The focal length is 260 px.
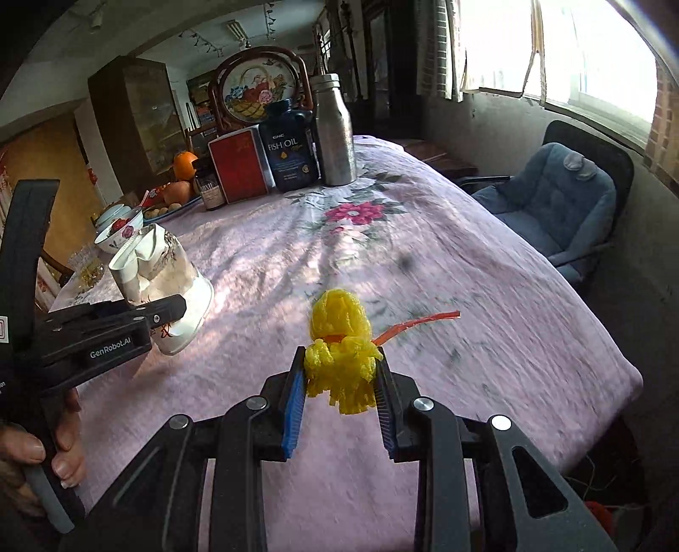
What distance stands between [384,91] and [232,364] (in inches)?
80.20

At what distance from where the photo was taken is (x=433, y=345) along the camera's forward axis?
192mm

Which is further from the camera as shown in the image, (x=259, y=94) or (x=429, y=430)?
(x=259, y=94)

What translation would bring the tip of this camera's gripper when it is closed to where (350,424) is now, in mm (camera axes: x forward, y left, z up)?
(26, -5, -52)

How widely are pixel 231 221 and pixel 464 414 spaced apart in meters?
0.434

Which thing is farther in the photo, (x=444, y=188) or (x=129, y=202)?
(x=129, y=202)

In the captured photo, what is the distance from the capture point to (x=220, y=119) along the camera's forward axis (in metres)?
0.524

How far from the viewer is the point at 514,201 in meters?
0.814

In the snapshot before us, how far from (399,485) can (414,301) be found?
0.504 feet

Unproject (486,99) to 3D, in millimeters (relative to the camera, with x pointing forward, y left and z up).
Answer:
(881, -712, 930)

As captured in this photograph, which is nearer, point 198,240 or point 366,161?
point 198,240

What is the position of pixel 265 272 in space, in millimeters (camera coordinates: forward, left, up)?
(295, 88, 19)

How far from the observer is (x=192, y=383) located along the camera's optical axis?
0.643 ft

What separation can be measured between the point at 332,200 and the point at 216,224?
0.696ft

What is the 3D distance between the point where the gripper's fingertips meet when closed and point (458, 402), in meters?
0.092

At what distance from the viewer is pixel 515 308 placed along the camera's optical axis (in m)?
0.195

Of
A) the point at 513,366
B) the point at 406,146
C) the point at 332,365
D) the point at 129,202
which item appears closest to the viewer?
the point at 332,365

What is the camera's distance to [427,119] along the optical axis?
1395 millimetres

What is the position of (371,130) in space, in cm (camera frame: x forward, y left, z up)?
(159.7, -21.6, 112.3)

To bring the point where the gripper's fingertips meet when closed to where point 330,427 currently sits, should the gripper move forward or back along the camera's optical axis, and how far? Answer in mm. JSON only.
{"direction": "forward", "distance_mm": 26}

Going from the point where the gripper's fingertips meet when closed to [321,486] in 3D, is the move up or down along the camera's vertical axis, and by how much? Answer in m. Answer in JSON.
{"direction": "down", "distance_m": 0.083}

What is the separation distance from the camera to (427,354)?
0.187 m

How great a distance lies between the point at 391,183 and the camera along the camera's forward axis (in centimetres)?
41.6

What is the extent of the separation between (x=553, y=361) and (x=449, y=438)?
0.164 meters

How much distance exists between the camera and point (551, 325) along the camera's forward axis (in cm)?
17.2

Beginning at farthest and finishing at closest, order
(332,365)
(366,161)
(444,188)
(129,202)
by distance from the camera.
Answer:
(129,202) → (366,161) → (444,188) → (332,365)
